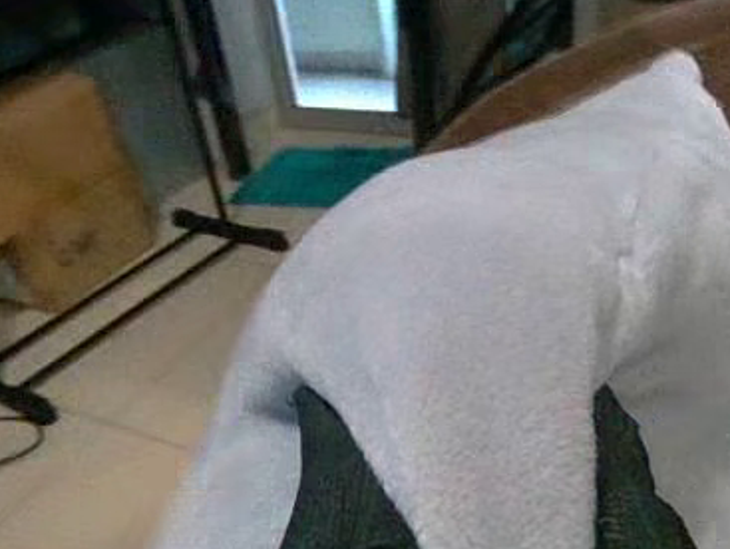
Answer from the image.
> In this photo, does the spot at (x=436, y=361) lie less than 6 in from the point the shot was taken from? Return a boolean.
True
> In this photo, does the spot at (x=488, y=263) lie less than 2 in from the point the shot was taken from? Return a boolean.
False
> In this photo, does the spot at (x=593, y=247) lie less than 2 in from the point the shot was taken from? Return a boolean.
False
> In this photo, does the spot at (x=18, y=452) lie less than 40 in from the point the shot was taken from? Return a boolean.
False
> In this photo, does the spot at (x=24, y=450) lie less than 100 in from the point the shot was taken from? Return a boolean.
True
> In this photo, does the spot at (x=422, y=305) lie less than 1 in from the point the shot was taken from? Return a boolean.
False
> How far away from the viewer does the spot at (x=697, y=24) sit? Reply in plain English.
24.3 in, roughly.
